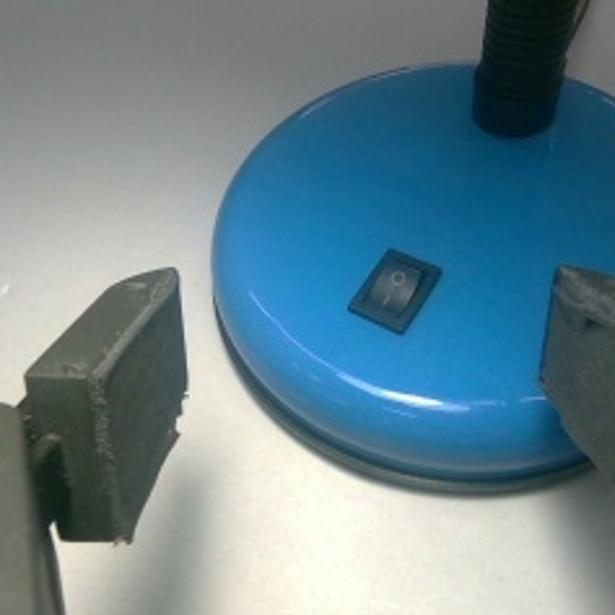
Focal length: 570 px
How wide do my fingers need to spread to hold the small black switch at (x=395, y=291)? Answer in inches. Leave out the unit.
0.5
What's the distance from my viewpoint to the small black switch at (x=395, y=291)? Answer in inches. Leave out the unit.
5.4
